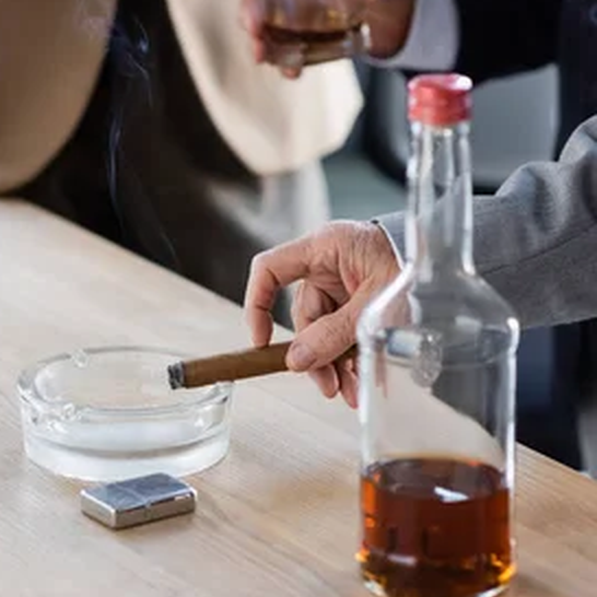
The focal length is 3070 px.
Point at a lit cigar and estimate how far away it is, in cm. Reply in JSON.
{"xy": [235, 366], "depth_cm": 166.8}
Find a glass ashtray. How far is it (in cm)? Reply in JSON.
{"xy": [119, 416], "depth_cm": 165.5}
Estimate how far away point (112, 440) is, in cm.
165.8
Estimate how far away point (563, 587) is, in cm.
152.4
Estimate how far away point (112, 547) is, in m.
1.582
